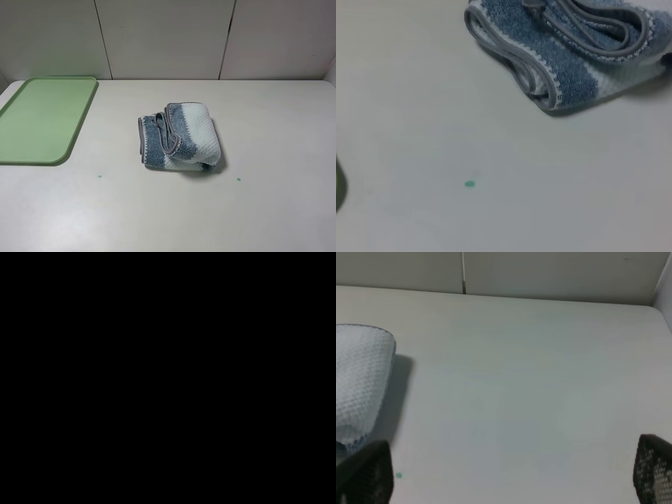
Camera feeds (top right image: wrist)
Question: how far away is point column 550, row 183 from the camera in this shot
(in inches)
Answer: I'd estimate 14.8in.

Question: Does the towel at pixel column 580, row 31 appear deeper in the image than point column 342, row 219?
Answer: yep

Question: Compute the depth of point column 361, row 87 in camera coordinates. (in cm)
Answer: Its depth is about 41.7cm.

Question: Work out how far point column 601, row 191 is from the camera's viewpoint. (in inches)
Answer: The camera is 14.8in from point column 601, row 191.

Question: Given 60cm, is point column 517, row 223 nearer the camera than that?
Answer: yep

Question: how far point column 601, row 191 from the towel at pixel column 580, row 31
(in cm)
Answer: About 17.8cm apart.

